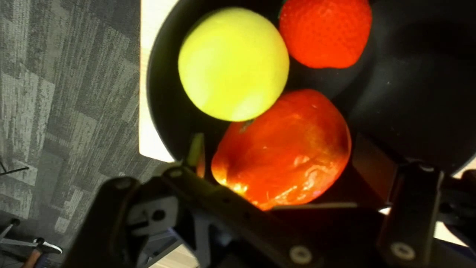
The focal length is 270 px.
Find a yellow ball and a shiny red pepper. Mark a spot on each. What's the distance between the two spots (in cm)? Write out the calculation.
Yellow ball: at (234, 64), depth ≈ 12.7 cm
Shiny red pepper: at (286, 152), depth ≈ 14.2 cm
Difference in the image plane ≈ 5.0 cm
Depth difference = 14.2 - 12.7 = 1.5 cm
Distance = √(difference in the image plane² + depth difference²) = √(5.0² + 1.5²) = 5.2 cm
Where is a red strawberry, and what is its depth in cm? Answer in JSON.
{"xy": [325, 34], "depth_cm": 13.0}
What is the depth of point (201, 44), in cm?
12.7
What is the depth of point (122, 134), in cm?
156.6
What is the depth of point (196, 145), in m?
0.141
